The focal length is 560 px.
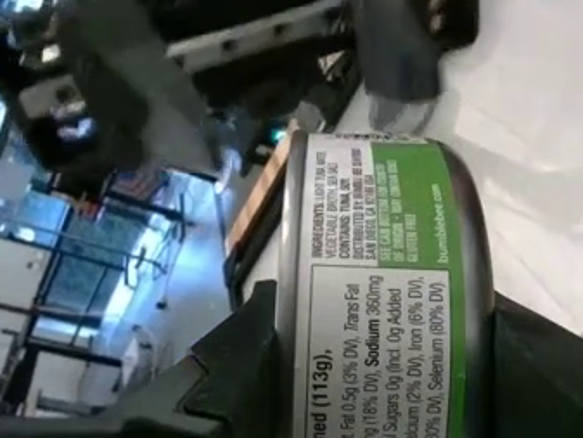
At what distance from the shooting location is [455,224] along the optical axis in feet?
0.295

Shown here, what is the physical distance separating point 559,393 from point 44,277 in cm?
512.5

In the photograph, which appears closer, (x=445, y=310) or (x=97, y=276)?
(x=445, y=310)

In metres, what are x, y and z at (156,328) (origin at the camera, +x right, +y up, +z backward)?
(-1.074, -0.871, -4.535)

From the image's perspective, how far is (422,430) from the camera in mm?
82

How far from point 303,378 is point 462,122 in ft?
1.773

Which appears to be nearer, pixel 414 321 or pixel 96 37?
pixel 414 321

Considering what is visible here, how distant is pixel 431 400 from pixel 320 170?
0.137 ft

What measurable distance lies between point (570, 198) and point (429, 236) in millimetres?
388

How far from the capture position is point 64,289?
4.820m

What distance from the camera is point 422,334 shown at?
0.082m

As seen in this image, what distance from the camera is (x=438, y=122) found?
2.019 feet

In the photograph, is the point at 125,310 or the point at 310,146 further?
the point at 125,310

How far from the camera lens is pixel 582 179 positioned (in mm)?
419

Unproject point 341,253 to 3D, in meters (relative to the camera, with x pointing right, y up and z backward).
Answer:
(0.008, -0.005, -0.087)

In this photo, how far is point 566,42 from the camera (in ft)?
1.565

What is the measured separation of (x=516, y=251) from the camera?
45.5 centimetres

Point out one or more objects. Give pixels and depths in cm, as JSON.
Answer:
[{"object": "green label", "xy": [414, 208], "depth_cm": 9.1}]
